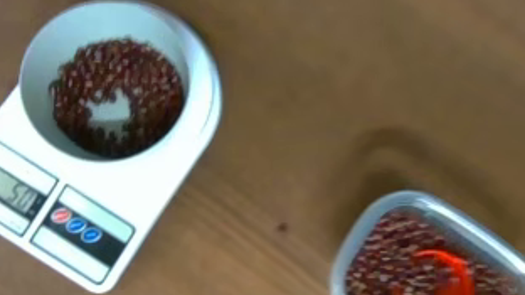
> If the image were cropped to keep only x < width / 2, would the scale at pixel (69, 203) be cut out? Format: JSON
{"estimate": "no"}
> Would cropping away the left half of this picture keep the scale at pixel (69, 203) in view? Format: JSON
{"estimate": "no"}
